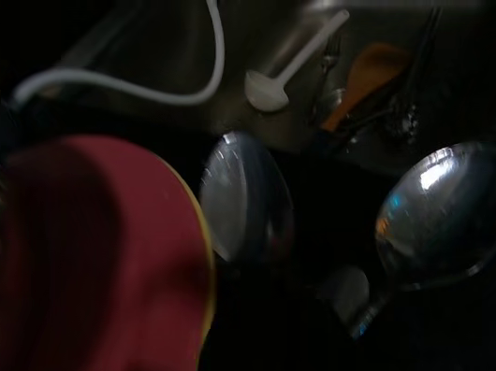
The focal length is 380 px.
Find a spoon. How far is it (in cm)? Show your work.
Position in the image: (444, 220)
Edges: (427, 157), (467, 277)
Span in the image = √((467 − 427)² + (277 − 157)²) = 126 px
Real span ≈ 4.5 cm
Distance from the camera = focal length × real span / span in the image = 380 × 4.5 / 126 = 13.6 cm
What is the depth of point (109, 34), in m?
0.39
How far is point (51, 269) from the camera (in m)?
0.18
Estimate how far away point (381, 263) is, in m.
0.14
